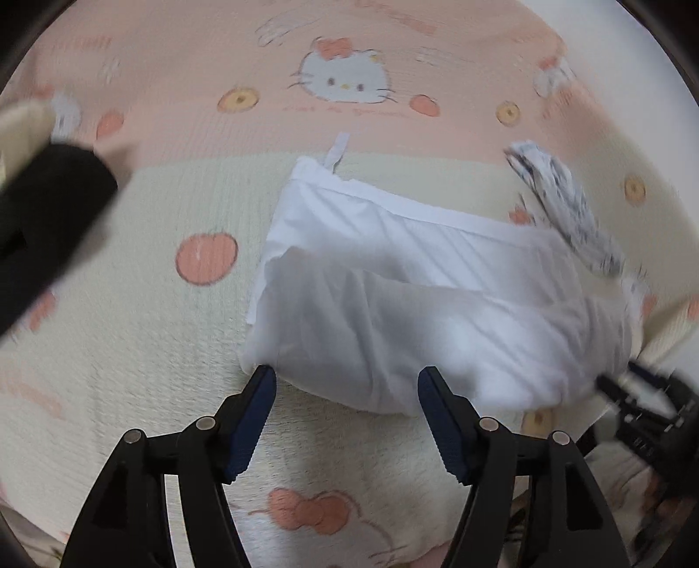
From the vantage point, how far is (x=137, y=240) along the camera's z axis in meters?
0.178

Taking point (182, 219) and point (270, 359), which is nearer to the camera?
point (270, 359)

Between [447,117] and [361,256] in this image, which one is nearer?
[361,256]

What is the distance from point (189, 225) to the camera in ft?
0.636

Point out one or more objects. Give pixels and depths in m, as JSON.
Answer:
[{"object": "bed", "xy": [131, 350], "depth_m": 0.139}, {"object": "patterned cloth", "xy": [564, 210], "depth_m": 0.291}]

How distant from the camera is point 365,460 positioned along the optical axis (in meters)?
0.140

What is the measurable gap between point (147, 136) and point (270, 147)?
21.7 cm

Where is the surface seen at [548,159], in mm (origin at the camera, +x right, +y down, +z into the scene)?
(353, -236, 325)

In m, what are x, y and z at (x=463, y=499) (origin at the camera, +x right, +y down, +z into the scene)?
(0.080, 0.140, 0.129)

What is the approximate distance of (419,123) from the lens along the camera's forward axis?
36.7 centimetres

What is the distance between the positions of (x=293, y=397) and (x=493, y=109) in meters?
0.664

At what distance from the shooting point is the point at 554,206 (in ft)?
0.987

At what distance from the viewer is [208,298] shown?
0.552 ft

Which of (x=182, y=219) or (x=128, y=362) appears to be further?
(x=182, y=219)

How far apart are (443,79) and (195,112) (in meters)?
0.484

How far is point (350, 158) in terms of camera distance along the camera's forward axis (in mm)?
272

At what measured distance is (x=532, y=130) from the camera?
43.0 centimetres

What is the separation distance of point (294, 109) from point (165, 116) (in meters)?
0.227
